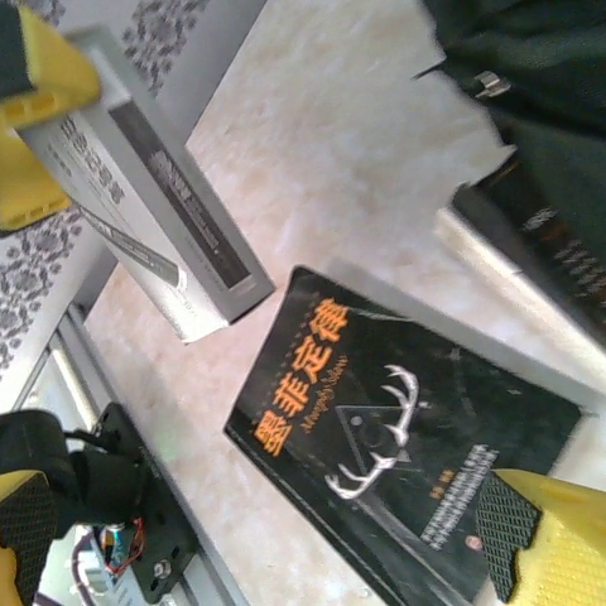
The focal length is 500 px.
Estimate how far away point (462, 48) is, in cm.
22.5
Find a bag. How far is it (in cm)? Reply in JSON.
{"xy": [568, 75], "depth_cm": 18.8}
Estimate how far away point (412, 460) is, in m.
0.28
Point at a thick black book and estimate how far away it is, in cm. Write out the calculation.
Position in the image: (369, 415)
Edges: (333, 543), (441, 336)
Apparent size = √((441 − 333)² + (543 − 336)²) = 233 px
Actual size ≈ 14.2 cm
Distance = focal length × actual size / apparent size = 500 × 14.2 / 233 = 30.5 cm
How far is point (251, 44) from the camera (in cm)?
57.3
